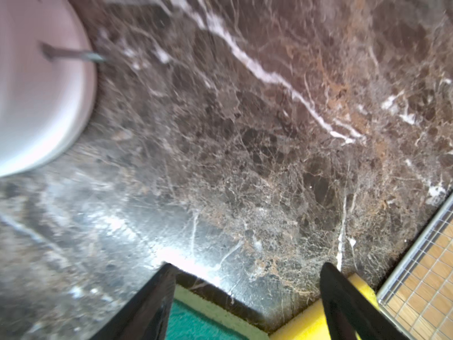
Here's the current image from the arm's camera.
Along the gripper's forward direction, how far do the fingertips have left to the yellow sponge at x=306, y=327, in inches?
Approx. 1.1 in.
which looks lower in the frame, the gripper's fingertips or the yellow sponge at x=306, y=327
The yellow sponge at x=306, y=327.
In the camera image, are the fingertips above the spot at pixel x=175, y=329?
Yes.
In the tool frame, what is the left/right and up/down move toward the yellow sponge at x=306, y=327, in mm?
Right: 56 mm, then down: 110 mm.
